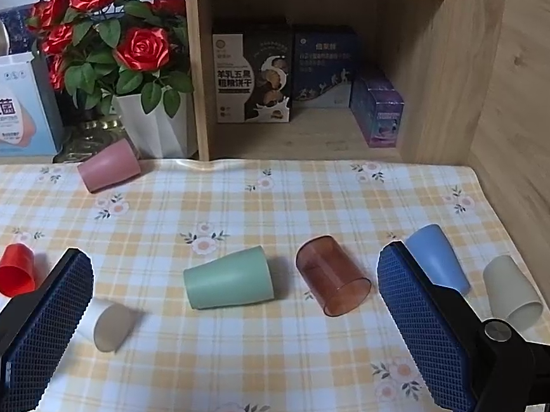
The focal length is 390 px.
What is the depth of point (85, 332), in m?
0.399
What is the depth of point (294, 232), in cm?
59.6
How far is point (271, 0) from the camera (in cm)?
90.5
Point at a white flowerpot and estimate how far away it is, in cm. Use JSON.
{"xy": [158, 136], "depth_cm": 72.6}
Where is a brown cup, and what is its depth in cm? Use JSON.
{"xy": [338, 284], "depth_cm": 43.4}
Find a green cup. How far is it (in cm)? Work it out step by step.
Position in the image: (236, 279)
Edges: (186, 291), (269, 271)
Span in pixels = √((269 - 186)² + (291 - 271)²) = 85 px
Real span ≈ 10.4 cm
Depth = focal length · real span / span in pixels = 390 · 10.4 / 85 = 47.7 cm
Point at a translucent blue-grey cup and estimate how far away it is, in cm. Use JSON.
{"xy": [429, 244], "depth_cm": 47.4}
